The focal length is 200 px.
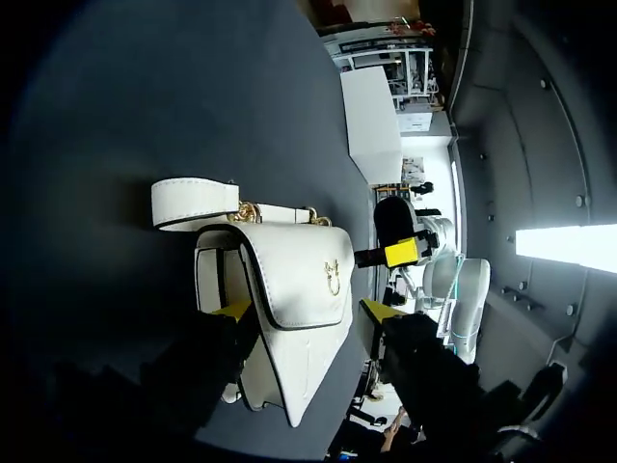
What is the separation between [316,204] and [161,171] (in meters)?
0.24

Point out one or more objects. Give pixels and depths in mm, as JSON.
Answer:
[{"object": "bag", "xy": [288, 300], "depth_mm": 113}]

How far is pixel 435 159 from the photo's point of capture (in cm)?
462.8

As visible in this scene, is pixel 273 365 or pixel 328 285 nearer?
pixel 273 365

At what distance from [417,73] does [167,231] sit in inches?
166.25

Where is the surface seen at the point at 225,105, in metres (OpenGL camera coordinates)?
(-0.069, 0.103, -0.137)

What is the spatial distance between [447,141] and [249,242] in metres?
5.95

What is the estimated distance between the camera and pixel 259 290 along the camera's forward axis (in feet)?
0.31

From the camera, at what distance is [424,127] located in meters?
3.94

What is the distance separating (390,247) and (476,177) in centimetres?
521.8

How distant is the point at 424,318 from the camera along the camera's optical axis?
7.7cm

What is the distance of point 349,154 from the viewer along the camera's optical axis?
54.0 centimetres

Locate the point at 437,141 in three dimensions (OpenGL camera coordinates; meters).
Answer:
(3.409, 2.337, -4.236)

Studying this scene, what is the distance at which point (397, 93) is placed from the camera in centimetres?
308.2

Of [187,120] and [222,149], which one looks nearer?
[187,120]

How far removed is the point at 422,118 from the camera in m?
3.61

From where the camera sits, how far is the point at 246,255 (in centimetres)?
9.7
